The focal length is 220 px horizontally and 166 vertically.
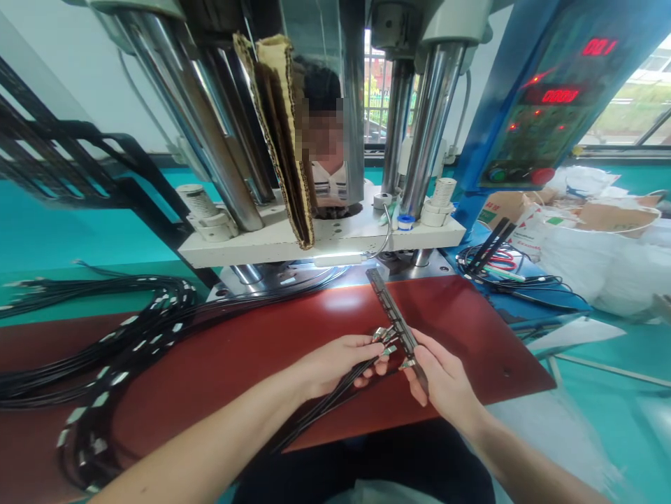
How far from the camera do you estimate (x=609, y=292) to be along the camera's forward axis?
106.2 centimetres

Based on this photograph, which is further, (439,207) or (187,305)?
(187,305)

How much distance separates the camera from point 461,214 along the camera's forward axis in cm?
48.9

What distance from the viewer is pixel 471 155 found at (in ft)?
1.223

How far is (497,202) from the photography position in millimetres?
1279

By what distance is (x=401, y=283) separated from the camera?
16.80 inches

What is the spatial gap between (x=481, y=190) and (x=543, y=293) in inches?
11.76

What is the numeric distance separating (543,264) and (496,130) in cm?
140.8

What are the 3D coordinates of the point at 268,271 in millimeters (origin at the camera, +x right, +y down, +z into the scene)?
(-137, 55, 498)

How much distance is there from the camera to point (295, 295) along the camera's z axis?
1.409 feet

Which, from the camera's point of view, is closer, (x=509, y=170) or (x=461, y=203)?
(x=509, y=170)

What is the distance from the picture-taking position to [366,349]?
0.260 meters

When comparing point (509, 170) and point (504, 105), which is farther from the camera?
point (509, 170)

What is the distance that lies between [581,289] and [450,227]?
1.519m

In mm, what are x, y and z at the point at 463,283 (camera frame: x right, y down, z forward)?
(261, 87, 411)

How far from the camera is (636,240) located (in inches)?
36.84

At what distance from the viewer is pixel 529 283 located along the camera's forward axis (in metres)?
0.381

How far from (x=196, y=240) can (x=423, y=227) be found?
360mm

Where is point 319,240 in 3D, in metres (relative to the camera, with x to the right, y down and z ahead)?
(-0.023, -0.025, 0.357)

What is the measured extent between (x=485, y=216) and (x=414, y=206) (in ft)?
4.407

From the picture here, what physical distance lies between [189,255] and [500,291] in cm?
54.2
